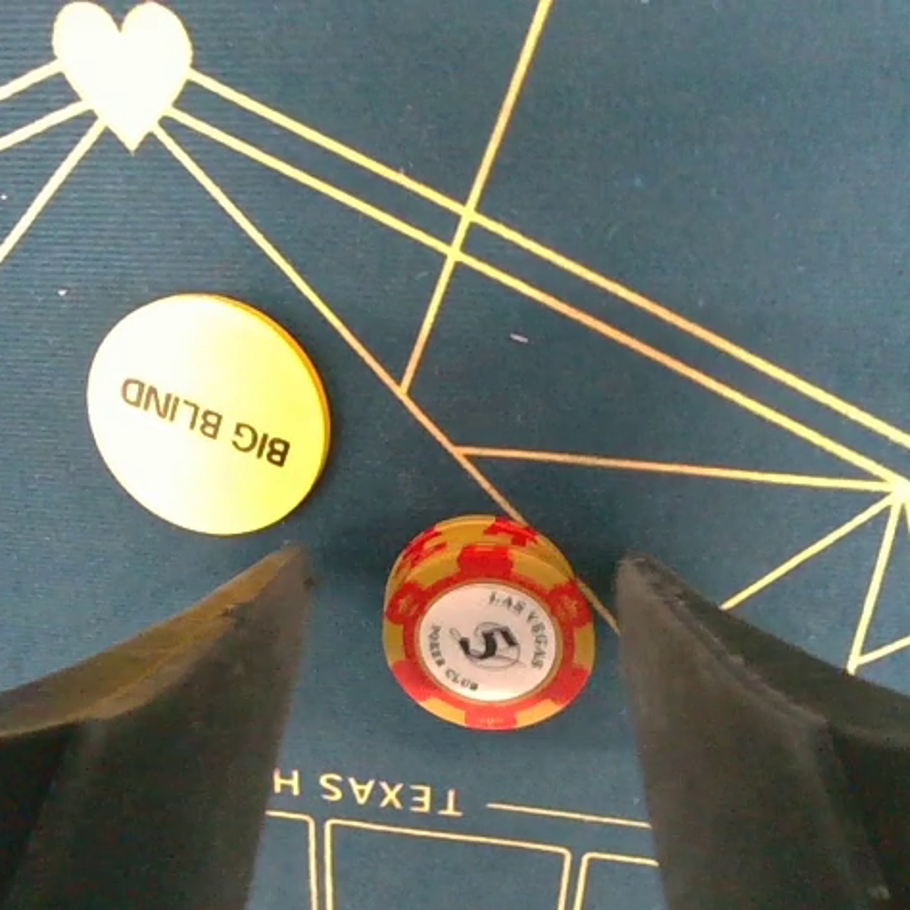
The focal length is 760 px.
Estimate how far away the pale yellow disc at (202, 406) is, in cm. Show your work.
Actual size ≈ 4.8 cm
Endpoints: (119, 323), (298, 503)
Size in the image = √((298 - 119)² + (503 - 323)²) = 254 px
Distance from the camera = focal length × actual size / size in the image = 760 × 4.8 / 254 = 14.4 cm
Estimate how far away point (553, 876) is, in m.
0.182
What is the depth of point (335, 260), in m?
0.136
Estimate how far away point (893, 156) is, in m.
0.120
